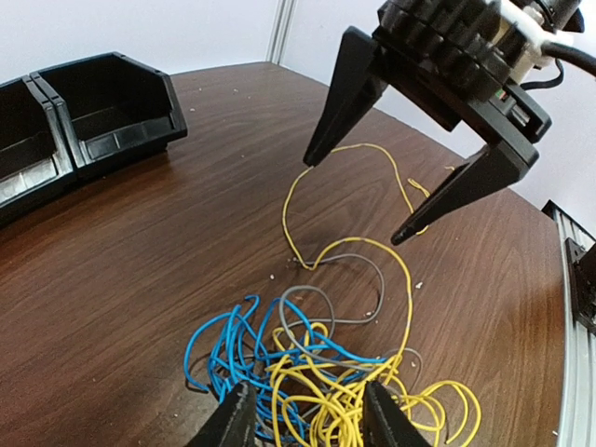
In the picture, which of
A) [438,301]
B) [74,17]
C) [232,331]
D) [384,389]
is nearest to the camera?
[384,389]

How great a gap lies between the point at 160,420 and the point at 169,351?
43 mm

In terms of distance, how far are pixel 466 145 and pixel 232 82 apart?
0.44 metres

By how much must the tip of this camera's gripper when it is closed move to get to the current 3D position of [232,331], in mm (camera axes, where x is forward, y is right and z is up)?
(84, -45, -6)

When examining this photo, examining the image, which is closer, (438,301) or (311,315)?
(311,315)

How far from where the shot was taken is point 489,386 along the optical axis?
0.19 meters

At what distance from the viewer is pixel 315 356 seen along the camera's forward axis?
0.542 feet

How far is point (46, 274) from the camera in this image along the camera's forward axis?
170 mm

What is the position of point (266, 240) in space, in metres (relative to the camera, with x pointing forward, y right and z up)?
(0.249, -0.031, -0.006)

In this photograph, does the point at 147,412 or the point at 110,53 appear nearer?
the point at 147,412

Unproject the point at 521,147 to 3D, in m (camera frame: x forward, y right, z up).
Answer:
(0.114, 0.097, 0.038)

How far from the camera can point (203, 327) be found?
179mm

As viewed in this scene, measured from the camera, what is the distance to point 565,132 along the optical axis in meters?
0.41

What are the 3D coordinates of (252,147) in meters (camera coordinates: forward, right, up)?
(0.350, -0.061, 0.099)

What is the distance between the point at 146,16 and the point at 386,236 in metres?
0.52

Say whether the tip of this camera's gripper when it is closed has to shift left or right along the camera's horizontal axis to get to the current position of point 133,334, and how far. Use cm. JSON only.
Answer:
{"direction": "left", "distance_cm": 10.6}

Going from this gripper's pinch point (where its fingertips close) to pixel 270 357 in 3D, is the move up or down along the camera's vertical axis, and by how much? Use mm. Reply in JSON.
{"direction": "down", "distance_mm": 19}

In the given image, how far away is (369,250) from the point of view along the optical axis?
270mm

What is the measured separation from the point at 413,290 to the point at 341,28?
1.924ft

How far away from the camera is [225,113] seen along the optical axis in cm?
40.3

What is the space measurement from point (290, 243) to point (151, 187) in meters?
0.14

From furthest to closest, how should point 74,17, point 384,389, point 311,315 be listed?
1. point 74,17
2. point 311,315
3. point 384,389

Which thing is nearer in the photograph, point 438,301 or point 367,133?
point 438,301

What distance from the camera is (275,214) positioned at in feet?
0.90

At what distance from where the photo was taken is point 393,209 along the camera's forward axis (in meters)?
0.33

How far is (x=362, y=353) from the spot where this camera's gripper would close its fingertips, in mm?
112

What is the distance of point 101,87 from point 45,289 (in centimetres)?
28.7
